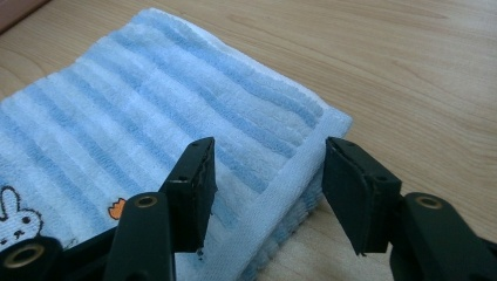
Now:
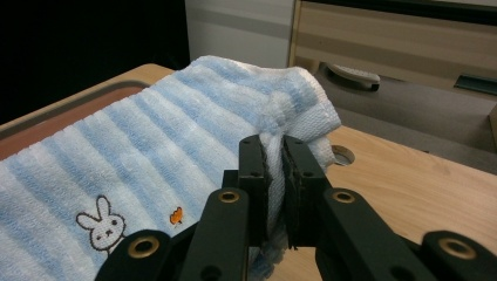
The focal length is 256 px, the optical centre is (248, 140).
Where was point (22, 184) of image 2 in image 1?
out of view
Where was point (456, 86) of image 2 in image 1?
out of view
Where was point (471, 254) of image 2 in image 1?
on the gripper
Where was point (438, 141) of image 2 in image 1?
out of view
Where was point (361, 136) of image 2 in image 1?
out of view
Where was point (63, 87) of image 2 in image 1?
out of view
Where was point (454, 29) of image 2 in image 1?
out of view
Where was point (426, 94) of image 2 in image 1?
out of view
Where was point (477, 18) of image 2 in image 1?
out of view
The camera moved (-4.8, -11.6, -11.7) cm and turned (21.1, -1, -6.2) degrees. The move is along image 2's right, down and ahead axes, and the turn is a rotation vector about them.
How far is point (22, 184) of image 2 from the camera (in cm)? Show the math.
Same point in image 1: out of view, so can't triangulate
Depth by eye ~ 12.0 cm
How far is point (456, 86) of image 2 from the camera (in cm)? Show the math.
Same point in image 1: out of view, so can't triangulate
Depth by eye ~ 112.1 cm
